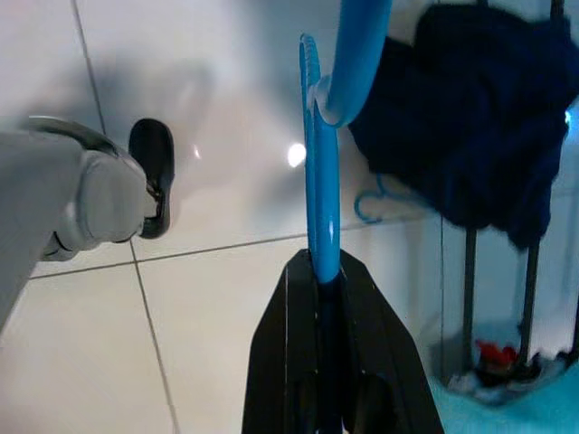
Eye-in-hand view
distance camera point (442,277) Maybe 699 millimetres.
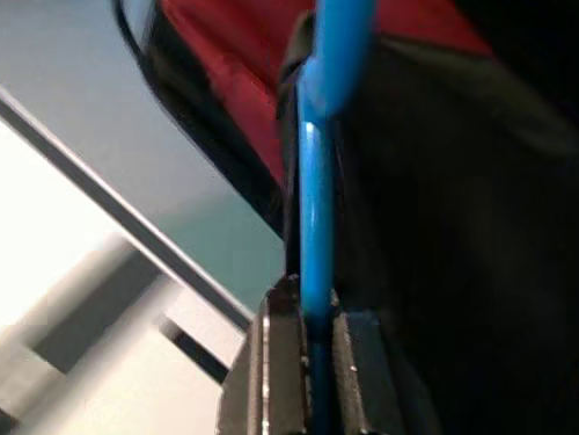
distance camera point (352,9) Maybe 64 millimetres.
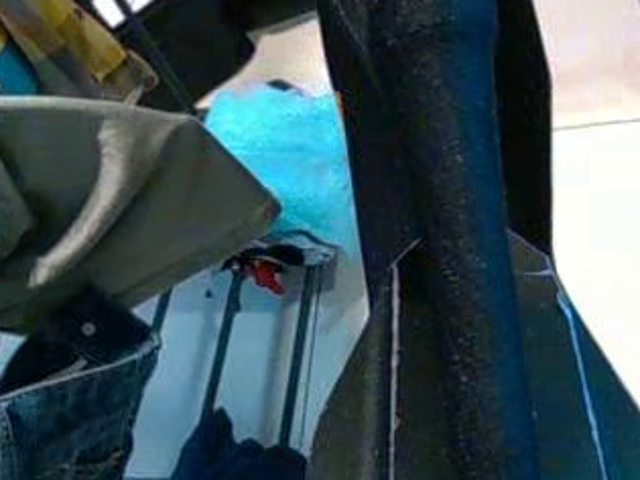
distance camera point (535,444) Maybe 65 millimetres.
